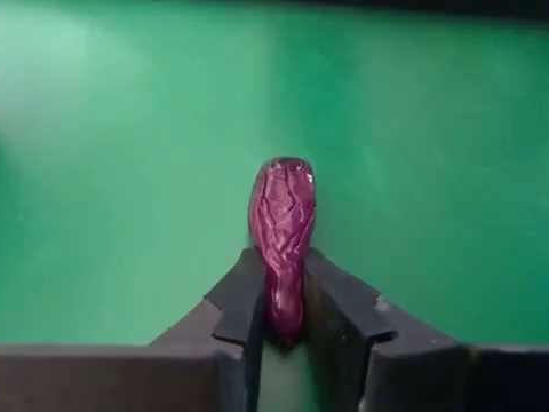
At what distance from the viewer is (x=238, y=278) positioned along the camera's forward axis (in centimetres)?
8.4

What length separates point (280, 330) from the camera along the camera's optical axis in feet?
0.290

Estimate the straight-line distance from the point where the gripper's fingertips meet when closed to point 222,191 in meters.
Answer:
0.030

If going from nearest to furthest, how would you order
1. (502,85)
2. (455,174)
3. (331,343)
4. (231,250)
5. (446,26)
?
1. (331,343)
2. (231,250)
3. (455,174)
4. (502,85)
5. (446,26)

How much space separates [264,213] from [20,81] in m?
0.112

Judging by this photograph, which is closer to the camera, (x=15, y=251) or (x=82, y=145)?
(x=15, y=251)

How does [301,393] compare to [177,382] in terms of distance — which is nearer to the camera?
[177,382]

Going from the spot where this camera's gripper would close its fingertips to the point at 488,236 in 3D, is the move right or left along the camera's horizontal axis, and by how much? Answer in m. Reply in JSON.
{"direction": "right", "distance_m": 0.058}

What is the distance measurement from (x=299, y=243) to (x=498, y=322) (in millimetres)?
51

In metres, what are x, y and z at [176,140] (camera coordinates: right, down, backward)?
(-0.033, -0.022, -0.122)

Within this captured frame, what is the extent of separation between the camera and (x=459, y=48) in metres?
0.163

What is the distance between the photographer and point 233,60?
0.489ft

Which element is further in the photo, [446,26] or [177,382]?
[446,26]

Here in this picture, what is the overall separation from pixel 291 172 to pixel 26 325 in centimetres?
7.7

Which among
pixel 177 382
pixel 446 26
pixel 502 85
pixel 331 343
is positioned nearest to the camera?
pixel 177 382

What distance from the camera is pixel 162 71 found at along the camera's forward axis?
143 millimetres

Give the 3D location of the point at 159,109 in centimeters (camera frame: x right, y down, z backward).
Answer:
(-4.1, -3.5, -13.0)

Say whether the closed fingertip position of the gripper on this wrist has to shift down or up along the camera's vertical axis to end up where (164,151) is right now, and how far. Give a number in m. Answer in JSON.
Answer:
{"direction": "up", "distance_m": 0.038}

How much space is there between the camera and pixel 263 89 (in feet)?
0.459

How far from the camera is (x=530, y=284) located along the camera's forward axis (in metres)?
0.100

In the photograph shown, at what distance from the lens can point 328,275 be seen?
8.8cm

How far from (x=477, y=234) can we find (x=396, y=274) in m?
0.029

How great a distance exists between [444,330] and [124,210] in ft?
0.294

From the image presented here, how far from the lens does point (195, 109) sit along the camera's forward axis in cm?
13.1

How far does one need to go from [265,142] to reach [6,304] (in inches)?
3.41

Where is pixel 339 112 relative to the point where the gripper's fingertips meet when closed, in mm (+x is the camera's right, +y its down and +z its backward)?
(21, -54, -25)

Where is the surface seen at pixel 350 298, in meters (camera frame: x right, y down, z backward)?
(0.015, 0.019, -0.076)
